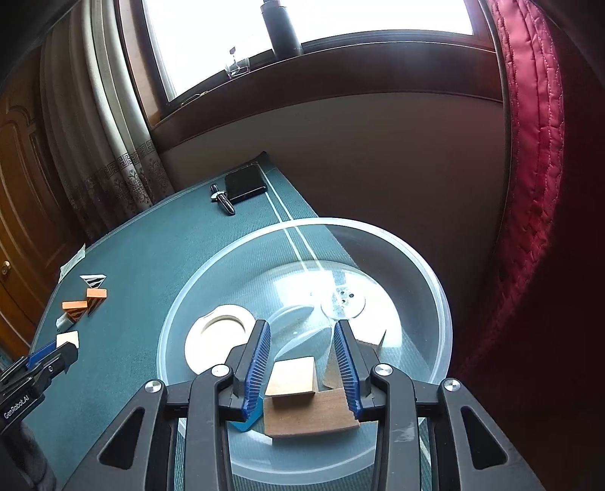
distance from camera to point 231,338 = 170 mm
nearest pick (point 386,238, point 271,284) = point 386,238
camera-nearest of point 304,115 and point 370,249 = point 370,249
point 276,361 depth (from camera) = 169 mm
point 164,351 depth (from camera) = 157 mm
